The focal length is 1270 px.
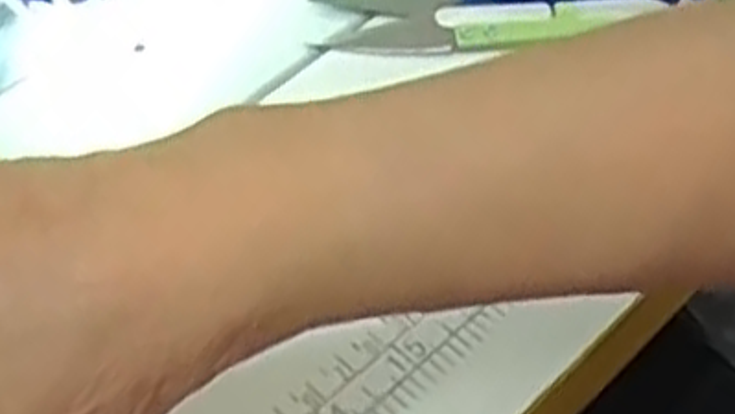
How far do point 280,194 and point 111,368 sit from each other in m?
0.037

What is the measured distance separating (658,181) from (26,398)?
10.4 cm

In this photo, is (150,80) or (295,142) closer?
(295,142)

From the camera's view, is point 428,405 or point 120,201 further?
point 428,405

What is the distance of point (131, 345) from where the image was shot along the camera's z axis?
19.2 centimetres

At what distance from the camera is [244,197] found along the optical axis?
0.202 m

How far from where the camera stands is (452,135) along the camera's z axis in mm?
207

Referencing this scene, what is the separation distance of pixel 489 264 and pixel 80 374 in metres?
0.066

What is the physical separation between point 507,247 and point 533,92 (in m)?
0.028

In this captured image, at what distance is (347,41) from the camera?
37.9cm

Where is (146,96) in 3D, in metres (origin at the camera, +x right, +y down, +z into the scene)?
(-0.063, -0.032, 0.370)

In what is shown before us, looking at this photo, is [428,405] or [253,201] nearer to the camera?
[253,201]

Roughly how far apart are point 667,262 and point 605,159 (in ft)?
0.094

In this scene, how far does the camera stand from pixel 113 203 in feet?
0.656

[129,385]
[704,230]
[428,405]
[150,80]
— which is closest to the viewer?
[129,385]

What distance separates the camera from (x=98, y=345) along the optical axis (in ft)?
0.622

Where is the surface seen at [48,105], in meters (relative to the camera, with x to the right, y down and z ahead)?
(-0.090, -0.029, 0.368)

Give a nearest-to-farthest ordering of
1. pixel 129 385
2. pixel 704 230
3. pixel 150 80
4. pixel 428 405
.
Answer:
1. pixel 129 385
2. pixel 704 230
3. pixel 428 405
4. pixel 150 80

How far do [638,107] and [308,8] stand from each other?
7.67 inches

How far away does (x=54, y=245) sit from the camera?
191mm

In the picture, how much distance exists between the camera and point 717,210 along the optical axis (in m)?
0.215

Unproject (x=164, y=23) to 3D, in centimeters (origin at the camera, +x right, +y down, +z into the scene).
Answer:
(-6.0, -5.5, 38.4)

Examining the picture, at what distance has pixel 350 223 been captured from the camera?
0.199 metres
